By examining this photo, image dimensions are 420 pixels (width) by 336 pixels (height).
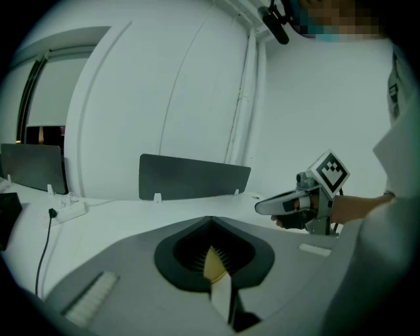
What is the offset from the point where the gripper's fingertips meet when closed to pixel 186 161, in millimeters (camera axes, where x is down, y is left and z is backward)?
(-86, 127, -401)

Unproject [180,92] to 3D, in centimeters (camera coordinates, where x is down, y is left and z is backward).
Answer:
(-45.6, 17.7, -50.3)

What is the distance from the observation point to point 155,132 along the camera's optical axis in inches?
19.63

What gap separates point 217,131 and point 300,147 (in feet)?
2.340

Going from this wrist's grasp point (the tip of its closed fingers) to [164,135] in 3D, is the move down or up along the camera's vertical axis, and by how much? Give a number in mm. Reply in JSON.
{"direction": "up", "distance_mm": 242}

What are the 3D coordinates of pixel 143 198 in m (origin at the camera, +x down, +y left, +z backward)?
(0.153, 0.334, -0.442)

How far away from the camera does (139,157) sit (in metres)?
0.482

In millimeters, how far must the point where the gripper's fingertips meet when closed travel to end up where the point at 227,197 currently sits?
681

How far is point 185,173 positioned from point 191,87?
54.7 centimetres

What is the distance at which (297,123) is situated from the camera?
651 mm

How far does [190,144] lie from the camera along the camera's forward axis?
2.065ft

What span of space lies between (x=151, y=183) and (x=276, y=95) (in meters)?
1.309

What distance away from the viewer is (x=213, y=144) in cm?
72.6

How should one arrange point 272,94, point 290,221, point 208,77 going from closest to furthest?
point 290,221 → point 208,77 → point 272,94

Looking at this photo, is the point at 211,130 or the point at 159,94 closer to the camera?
the point at 159,94

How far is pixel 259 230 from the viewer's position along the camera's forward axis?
0.238ft

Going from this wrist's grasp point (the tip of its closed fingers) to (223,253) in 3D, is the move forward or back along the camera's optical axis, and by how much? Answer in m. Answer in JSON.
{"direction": "back", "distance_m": 0.032}

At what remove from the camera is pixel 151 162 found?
422 millimetres

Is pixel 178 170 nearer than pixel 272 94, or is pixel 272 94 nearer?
pixel 178 170

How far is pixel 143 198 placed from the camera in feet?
1.448

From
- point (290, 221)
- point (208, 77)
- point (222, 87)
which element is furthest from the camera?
point (222, 87)

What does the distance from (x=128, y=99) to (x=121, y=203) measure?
53.3 cm

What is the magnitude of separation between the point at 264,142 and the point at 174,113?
0.828m

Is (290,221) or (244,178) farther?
(244,178)

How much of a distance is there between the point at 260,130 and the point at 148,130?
95.4 centimetres

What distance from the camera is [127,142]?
0.429m

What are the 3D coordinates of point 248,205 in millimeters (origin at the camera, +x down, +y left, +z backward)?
(275, -288, -678)
